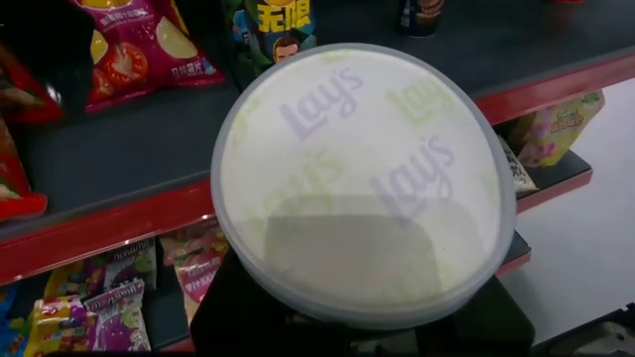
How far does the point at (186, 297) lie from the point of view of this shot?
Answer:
Approximately 64.5 centimetres
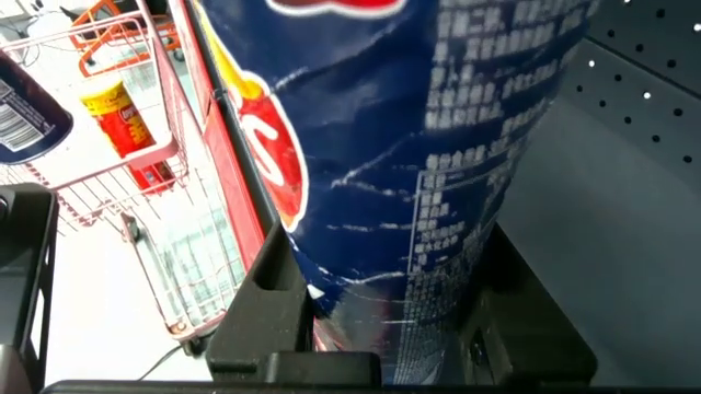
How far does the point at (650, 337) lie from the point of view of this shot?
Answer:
Approximately 18.4 centimetres
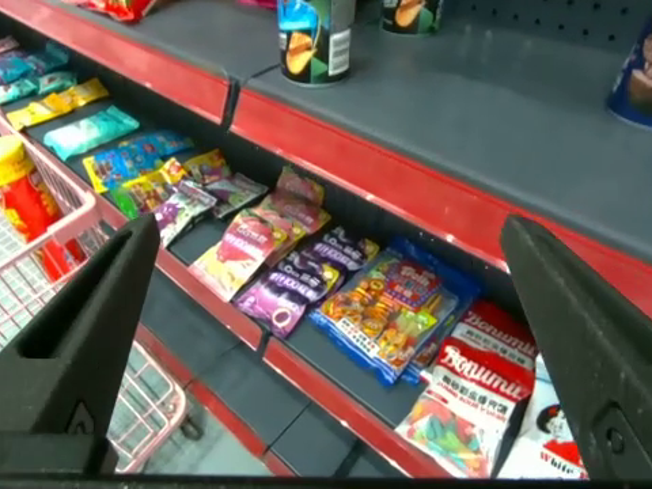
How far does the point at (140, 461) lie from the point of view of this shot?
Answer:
Approximately 93.9 centimetres
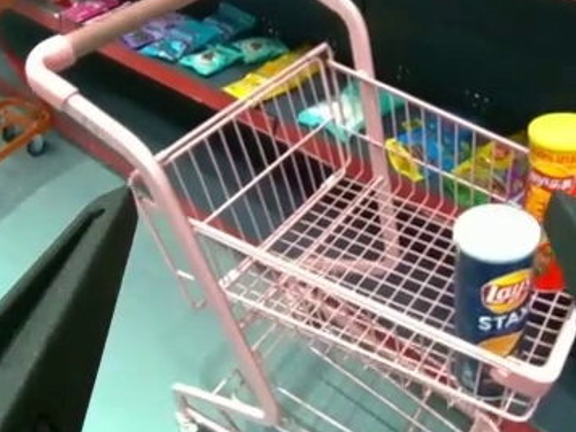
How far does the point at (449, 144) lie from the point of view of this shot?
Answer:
Approximately 97.5 centimetres
